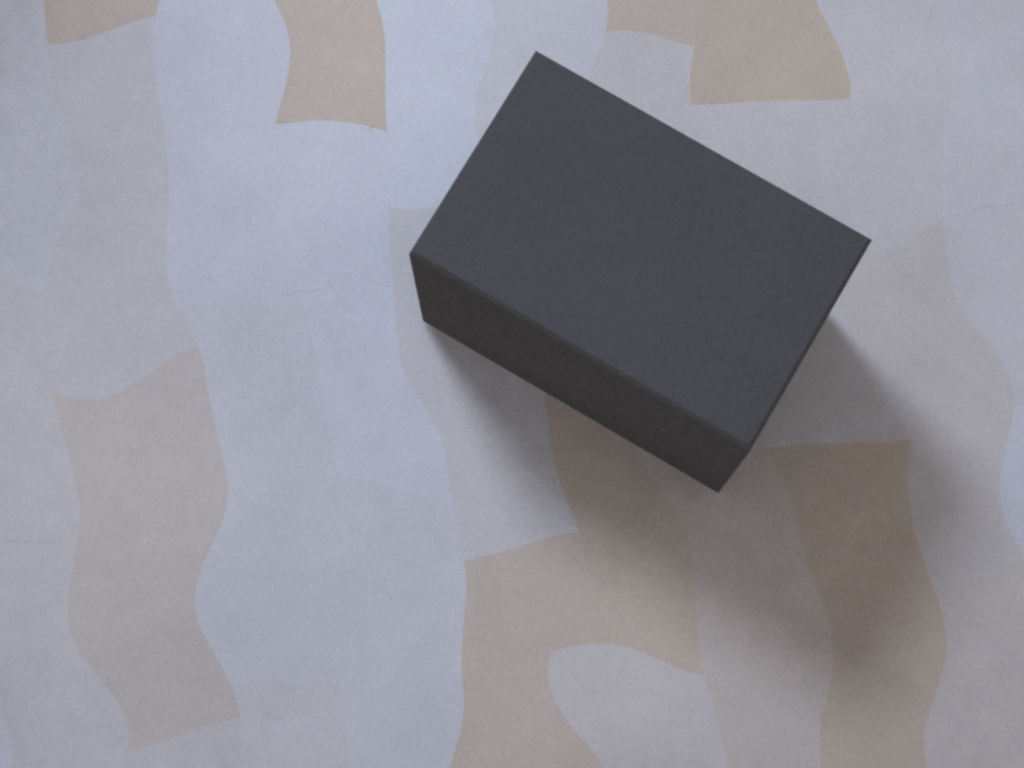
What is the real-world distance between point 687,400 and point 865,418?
0.243 feet

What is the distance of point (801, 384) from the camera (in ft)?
1.39

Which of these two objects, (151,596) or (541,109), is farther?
(151,596)

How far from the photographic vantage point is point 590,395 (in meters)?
0.40

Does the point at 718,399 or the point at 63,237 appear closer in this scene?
the point at 718,399

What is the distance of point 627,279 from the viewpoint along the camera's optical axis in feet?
1.21

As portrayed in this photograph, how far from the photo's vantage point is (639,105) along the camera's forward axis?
436 mm

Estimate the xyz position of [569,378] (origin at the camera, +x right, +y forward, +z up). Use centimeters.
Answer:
(1.2, 39.4, 0.1)

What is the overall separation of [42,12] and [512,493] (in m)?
0.15

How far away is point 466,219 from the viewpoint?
1.213 feet

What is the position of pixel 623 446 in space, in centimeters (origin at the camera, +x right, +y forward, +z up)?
(2.4, 42.1, -1.4)

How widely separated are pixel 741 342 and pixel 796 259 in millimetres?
19

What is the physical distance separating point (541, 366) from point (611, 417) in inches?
0.79

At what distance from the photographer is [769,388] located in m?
0.36

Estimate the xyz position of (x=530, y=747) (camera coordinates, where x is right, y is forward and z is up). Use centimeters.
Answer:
(0.4, 40.9, -7.7)

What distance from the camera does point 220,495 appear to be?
0.42 meters

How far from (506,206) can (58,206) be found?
118 millimetres

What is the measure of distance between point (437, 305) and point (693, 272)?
0.196ft

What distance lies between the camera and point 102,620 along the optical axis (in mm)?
414

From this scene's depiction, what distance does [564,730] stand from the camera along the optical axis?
409 mm

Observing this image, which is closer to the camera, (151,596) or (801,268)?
(801,268)
